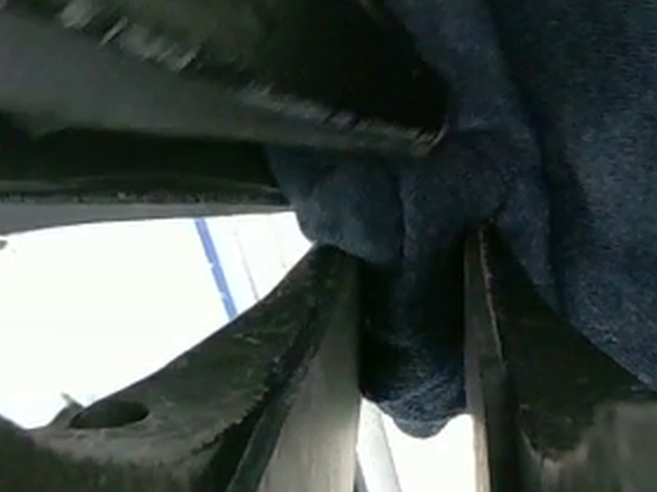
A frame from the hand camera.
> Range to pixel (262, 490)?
0.078 metres
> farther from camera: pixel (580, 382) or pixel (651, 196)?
pixel (651, 196)
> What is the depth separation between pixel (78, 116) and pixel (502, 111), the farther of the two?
0.041 metres
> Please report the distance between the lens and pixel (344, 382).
0.128 metres
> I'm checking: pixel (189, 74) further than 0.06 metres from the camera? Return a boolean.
true
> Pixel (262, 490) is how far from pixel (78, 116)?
0.037 metres
